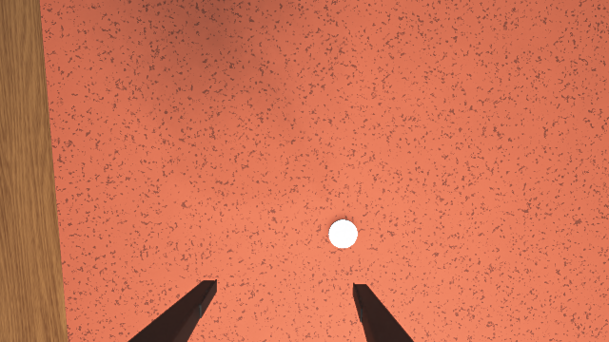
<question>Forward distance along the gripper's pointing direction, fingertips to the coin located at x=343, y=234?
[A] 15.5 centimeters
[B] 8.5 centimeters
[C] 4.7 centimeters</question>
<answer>B</answer>
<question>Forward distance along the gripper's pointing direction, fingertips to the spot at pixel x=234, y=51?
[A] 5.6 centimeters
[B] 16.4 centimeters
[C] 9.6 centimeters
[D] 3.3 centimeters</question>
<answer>C</answer>
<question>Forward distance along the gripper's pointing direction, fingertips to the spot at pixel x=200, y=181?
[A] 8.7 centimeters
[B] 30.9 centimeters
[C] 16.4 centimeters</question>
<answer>A</answer>
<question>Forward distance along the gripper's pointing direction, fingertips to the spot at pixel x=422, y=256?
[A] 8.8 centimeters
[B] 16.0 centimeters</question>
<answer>A</answer>
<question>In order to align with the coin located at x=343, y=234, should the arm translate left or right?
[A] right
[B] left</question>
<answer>A</answer>
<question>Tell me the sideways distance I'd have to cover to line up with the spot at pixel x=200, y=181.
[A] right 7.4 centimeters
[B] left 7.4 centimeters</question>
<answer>B</answer>
